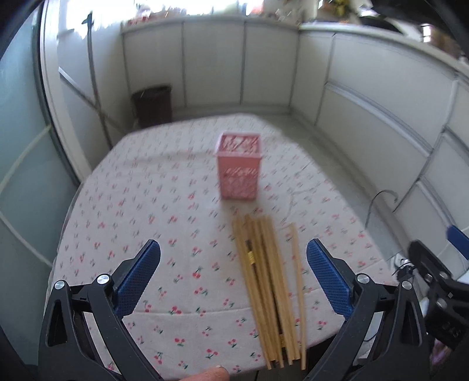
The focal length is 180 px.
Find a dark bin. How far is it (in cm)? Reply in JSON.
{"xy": [152, 102], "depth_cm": 83.4}
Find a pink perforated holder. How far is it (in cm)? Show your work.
Position in the image: (236, 147)
Edge pixels: (237, 199), (238, 132)
Size in the image = sqrt((238 - 237)**2 + (199 - 132)**2) = 67 px
Actual size ~ 11.9 cm
Depth = focal length * actual size / size in the image = 180 * 11.9 / 67 = 32.0 cm
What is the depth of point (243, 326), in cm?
16.5
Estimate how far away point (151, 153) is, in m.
0.40
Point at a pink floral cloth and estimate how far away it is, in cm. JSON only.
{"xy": [155, 187], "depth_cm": 32.5}
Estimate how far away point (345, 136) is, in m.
0.79
